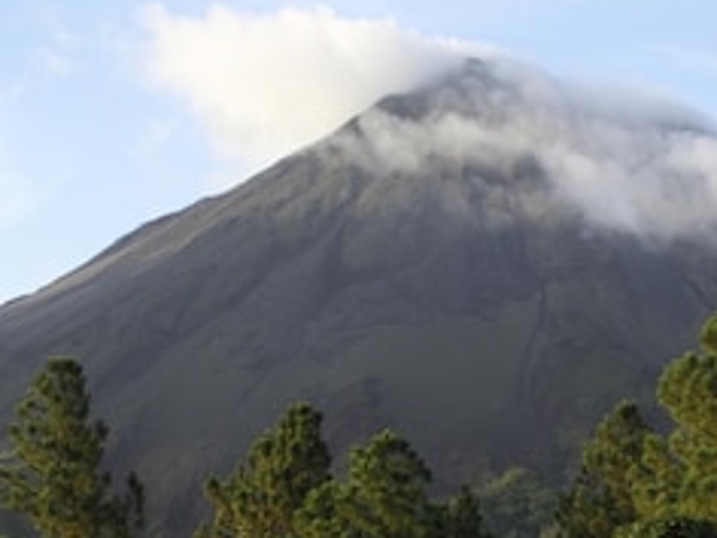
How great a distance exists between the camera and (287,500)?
93.5 feet

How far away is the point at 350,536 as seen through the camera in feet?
86.0

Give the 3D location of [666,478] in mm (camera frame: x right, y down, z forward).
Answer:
(6819, 4638, 28328)

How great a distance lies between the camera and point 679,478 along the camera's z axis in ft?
91.3

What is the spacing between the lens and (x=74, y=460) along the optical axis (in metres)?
29.9

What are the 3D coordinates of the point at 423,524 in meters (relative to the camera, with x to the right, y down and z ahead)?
(1.34, 5.27, 26.66)

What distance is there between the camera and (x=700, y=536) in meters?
18.2

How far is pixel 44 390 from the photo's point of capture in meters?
30.1

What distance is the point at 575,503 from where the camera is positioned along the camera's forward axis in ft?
111

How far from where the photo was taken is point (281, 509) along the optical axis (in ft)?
93.1

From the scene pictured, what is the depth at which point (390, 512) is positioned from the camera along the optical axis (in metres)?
26.6
